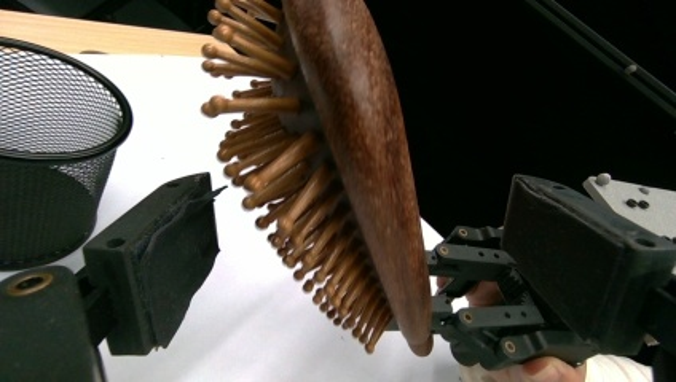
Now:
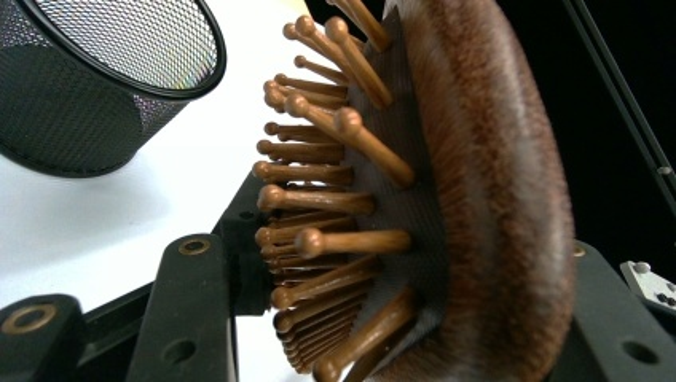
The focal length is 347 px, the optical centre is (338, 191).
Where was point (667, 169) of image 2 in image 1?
[633, 67]
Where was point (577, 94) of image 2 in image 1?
[521, 33]
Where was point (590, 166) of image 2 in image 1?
[562, 92]
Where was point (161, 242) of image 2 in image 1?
hidden
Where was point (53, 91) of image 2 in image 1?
out of view
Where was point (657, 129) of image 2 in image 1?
[607, 35]
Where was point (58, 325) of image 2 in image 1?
on the gripper
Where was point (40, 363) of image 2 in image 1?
on the gripper
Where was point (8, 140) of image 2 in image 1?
out of view
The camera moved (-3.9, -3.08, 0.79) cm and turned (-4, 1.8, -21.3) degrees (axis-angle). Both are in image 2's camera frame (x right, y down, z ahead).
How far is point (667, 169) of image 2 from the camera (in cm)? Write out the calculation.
Match in image 1: (633, 67)
Lens distortion: small
Without the rotation = (633, 67) rotated by (4, -1.8, 21.3) degrees = (648, 157)
Disparity in x = 648 - 667 = -19 px
Pixels from centre = 648 - 338 = 310 px
Depth = (focal length * move right - pixels from centre * move ahead) / disparity = (347 * (-3.9) - 310 * 0.79) / (-19) = (-1353.3 - 244.9) / (-19) = -1598.2 / (-19) = 84.1 cm
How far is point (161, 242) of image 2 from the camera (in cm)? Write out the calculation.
Match in image 1: hidden, so can't triangulate
Depth ~ 22.0 cm
